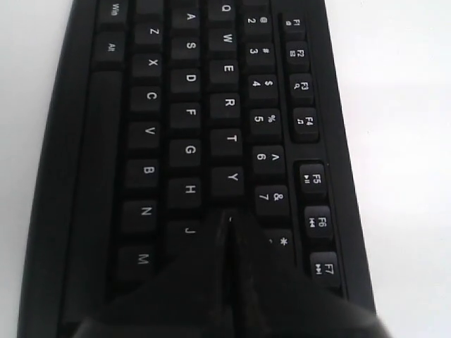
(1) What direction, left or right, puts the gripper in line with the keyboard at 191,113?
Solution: Left.
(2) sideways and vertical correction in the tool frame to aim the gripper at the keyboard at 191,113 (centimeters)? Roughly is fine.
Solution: Left 2 centimeters, up 3 centimeters.
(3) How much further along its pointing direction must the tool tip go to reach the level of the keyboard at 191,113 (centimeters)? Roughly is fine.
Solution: 6 centimeters.
